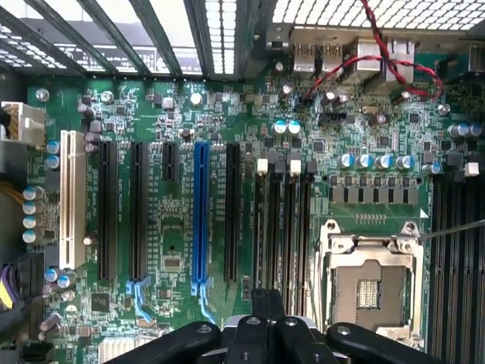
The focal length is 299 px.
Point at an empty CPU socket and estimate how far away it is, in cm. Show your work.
Location: (371, 285)
Opposite edges: (324, 279), (422, 282)
Size in the image = √((422 - 324)² + (282 - 279)²) = 98 px
True size ≈ 7.1 cm
Depth = focal length · true size / size in the image = 299 · 7.1 / 98 = 21.7 cm
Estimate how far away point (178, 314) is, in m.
0.202
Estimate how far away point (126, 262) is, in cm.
19.9
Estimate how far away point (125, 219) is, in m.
0.198
